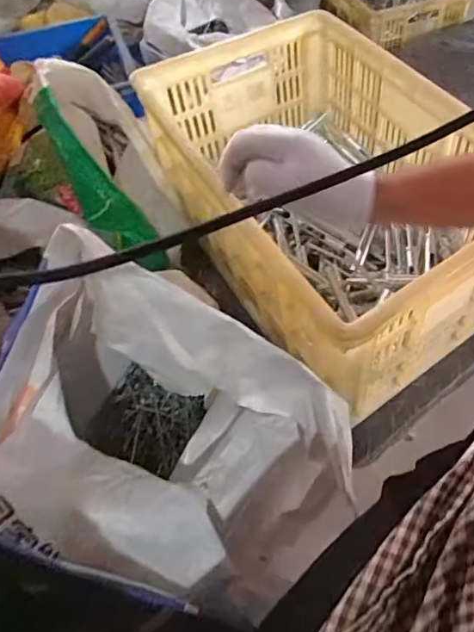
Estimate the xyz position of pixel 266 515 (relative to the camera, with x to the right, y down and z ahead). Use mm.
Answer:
(41, 197, 586)

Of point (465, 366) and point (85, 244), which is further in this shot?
point (465, 366)

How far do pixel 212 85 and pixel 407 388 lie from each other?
0.493 m

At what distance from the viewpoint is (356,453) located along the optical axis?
64.1 centimetres

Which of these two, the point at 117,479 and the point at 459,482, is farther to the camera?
the point at 117,479

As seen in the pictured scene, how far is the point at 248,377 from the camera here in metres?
0.471

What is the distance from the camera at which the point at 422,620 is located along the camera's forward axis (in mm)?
299

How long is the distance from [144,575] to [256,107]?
0.602 m

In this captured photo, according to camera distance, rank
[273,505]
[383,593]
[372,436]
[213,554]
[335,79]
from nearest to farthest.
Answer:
[383,593]
[213,554]
[273,505]
[372,436]
[335,79]

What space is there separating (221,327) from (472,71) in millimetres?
897

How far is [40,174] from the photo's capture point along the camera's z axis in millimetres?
865

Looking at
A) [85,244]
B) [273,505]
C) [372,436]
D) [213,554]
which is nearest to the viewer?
[85,244]

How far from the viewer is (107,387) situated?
753 millimetres

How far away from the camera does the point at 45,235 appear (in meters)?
0.839

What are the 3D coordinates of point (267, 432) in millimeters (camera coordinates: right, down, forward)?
(41, 114, 573)

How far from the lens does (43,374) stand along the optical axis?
478mm

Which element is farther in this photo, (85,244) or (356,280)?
(356,280)

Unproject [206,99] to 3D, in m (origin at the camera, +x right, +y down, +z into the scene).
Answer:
(-0.039, -0.316, 0.704)

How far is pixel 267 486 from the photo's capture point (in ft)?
1.942

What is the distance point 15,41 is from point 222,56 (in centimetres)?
61.5

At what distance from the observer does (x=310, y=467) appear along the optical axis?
548 millimetres

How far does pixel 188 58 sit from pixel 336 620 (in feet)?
2.069

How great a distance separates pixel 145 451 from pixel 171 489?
0.786ft
